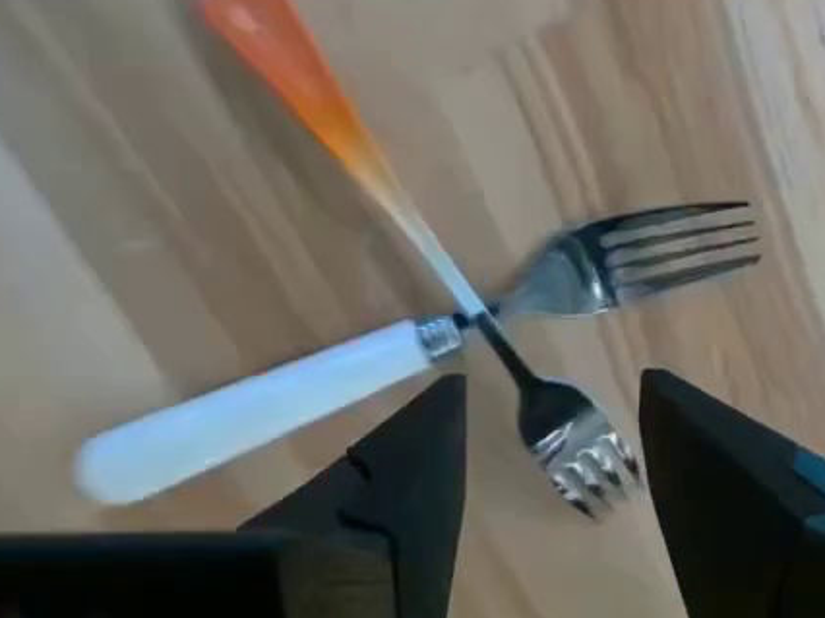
State whether the fingertips appear to the right or left of the orange-handled fork seen at [372, 173] in the image. Answer in JSON. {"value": "right"}
Along the image's horizontal axis, which side of the white-handled fork seen at [349, 378] do the jaws fall on? Answer in JSON. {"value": "right"}
In the image, should the orange-handled fork seen at [372, 173] move up or down to reach the white-handled fork seen at [349, 378]? Answer in JSON. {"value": "down"}
fingertips past the white-handled fork seen at [349, 378] after moving the gripper 8 centimetres forward? Answer in JSON. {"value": true}
